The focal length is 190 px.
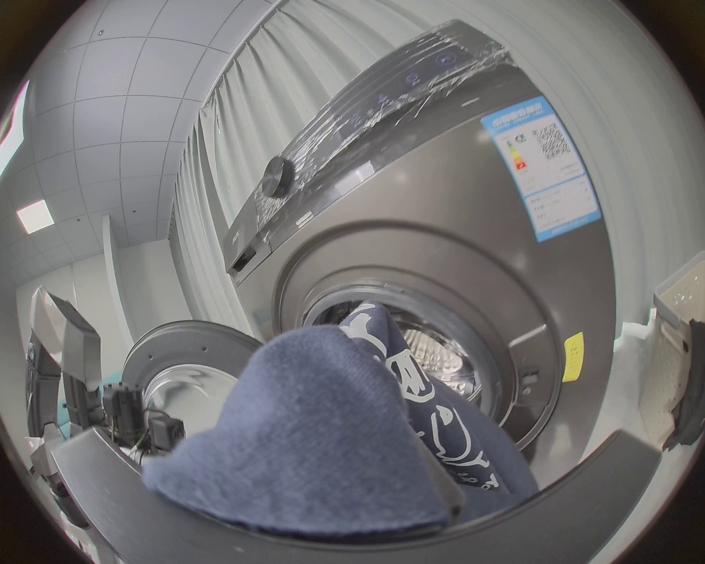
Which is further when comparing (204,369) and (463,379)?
(463,379)

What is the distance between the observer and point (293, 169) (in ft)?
0.714

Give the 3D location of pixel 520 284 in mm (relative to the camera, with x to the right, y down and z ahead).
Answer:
(143, 3, 131)

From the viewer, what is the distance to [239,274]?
389 mm

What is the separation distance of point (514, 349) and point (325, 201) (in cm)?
25.6

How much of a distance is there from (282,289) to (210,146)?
1799mm

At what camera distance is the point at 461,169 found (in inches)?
5.10

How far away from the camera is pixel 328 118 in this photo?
0.582 ft

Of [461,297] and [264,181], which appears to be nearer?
[461,297]

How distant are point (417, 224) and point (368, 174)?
6.8 centimetres

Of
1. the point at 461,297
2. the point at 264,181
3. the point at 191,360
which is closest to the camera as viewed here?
the point at 461,297

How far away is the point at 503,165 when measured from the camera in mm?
111

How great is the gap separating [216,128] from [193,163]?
453 millimetres

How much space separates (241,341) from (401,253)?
0.327m

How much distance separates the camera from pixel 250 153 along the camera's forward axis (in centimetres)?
100.9

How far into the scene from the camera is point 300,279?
0.289m

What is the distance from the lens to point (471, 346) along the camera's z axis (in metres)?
0.168

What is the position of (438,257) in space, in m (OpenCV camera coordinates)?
(0.080, -0.023, 0.169)

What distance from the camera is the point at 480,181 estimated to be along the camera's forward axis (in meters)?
0.125

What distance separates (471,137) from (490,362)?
0.688 feet

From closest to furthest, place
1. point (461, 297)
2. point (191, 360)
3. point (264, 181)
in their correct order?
point (461, 297) → point (264, 181) → point (191, 360)

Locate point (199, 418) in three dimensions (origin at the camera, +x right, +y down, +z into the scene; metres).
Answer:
(-0.316, 0.282, 0.272)

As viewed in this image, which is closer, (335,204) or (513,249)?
(513,249)
